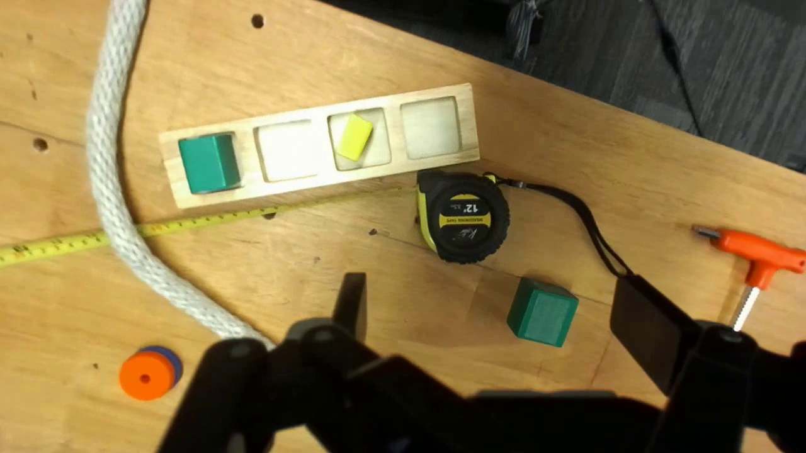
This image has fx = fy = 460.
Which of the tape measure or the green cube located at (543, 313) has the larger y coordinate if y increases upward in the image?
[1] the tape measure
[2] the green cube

[1] the tape measure

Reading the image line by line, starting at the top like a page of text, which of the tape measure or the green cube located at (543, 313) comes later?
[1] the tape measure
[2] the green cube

[2] the green cube

